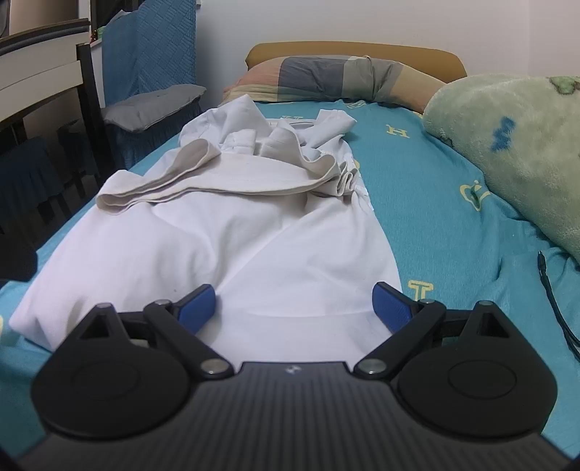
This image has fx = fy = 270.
Operator: When you look at this photo, can you tell me which of the two, the surface at (122,56) or the blanket at (508,145), is positioned farther away from the camera that took it?
Robot: The surface at (122,56) lies farther out.
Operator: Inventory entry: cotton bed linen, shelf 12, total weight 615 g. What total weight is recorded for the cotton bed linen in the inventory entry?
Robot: The recorded total weight is 615 g.
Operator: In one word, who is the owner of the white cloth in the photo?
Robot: Unknown
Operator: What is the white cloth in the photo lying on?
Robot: A teal sheet
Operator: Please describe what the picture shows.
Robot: The picture shows a crumpled white cloth on a teal sheet, with a black gripper with blue pads in the foreground, a plaid fabric item at the back, a pale green fuzzy item on the right and a chair on the left.
